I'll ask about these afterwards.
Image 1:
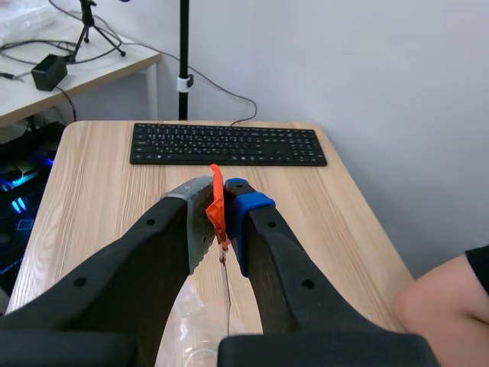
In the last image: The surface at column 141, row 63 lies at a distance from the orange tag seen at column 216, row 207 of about 890 millimetres.
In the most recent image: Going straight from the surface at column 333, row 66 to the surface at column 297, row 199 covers 323 millimetres.
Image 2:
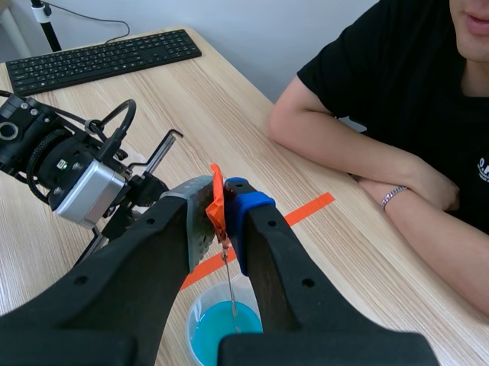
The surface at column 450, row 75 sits 432 millimetres from the camera.
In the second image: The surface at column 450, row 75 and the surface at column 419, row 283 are 309 millimetres apart.
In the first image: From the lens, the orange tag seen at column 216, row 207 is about 112 millimetres away.
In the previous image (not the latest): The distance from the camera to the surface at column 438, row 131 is 634 millimetres.
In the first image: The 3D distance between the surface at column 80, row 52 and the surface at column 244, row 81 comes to 470 millimetres.
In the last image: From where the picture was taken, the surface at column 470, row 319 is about 411 millimetres away.
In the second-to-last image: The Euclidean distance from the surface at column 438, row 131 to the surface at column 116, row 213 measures 660 millimetres.
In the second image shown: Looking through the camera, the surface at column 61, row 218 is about 451 millimetres away.
